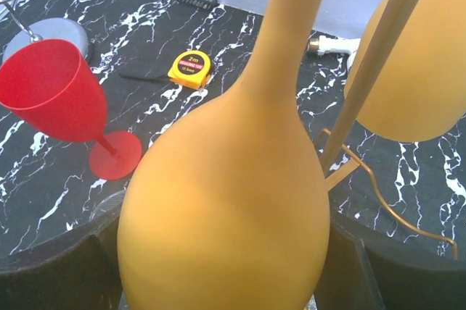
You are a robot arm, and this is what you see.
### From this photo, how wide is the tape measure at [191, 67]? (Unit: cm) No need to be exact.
Roughly 6 centimeters.

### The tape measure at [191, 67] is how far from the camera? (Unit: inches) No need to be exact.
It's roughly 18 inches from the lens.

